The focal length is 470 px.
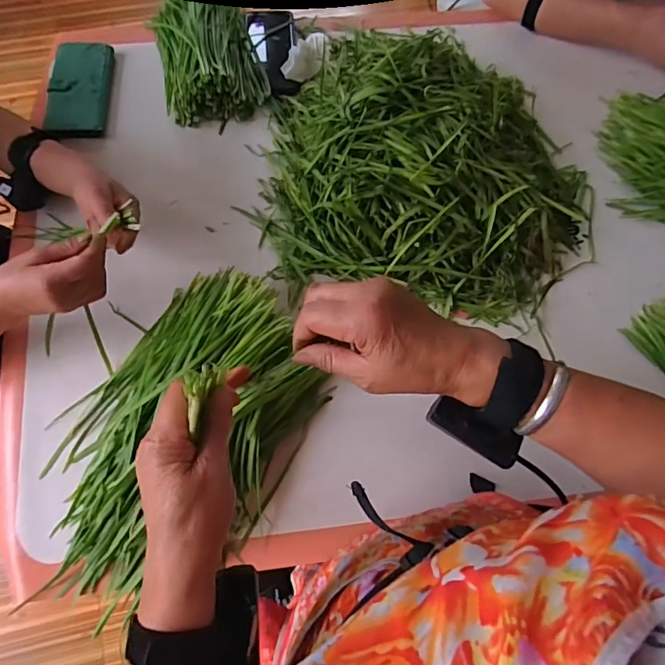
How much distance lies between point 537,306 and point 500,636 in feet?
1.626

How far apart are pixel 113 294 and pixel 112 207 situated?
114 mm

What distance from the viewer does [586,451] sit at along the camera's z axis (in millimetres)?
304

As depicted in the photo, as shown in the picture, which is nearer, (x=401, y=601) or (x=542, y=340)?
(x=401, y=601)

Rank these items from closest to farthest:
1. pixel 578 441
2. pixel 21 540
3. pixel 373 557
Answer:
pixel 578 441 → pixel 373 557 → pixel 21 540

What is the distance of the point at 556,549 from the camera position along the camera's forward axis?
21.5 centimetres

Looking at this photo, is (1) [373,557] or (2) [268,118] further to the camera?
(2) [268,118]

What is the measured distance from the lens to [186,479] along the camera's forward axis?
28.2 cm

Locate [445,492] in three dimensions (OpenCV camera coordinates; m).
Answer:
(0.130, 0.184, 0.546)

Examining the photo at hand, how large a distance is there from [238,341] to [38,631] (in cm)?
108.5

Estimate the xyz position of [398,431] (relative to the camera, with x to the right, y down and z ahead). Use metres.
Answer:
(0.079, 0.119, 0.567)

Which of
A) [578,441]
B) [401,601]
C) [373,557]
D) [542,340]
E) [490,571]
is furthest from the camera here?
[542,340]

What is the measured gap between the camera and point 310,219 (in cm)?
60.5

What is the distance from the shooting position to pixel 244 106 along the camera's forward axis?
2.272 ft

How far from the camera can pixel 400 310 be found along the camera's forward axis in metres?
0.315

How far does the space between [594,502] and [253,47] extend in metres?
0.783

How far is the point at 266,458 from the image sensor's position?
0.544 m

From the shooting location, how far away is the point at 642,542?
18.7 cm

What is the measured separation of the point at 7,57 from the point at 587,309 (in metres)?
2.062

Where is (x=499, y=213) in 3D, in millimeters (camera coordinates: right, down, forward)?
(207, -147, 588)

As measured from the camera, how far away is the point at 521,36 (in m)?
0.792

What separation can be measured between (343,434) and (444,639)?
368 mm

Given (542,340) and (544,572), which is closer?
(544,572)
